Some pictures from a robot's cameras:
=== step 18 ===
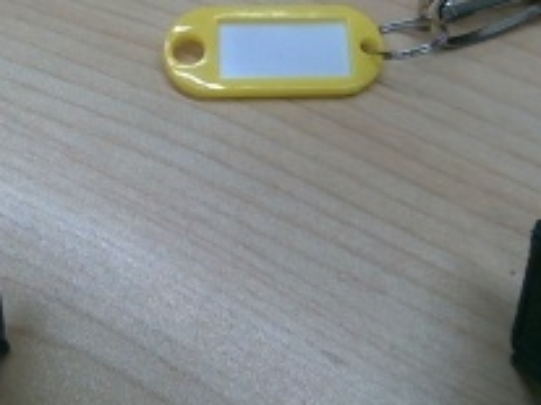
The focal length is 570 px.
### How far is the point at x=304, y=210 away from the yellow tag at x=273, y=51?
Close to 3.7 centimetres.

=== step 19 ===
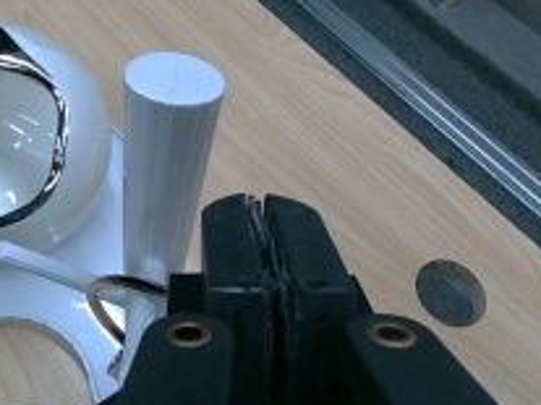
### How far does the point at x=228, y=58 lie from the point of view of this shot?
Close to 47.3 centimetres.

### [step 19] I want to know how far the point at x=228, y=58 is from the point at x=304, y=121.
Around 8.5 centimetres.

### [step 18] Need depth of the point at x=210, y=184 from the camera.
About 11.2 centimetres from the camera.

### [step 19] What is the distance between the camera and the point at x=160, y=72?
About 10.9 centimetres from the camera.

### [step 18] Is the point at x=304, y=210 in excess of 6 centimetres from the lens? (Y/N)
Y

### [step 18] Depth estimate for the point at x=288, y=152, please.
Depth: 11.7 centimetres.

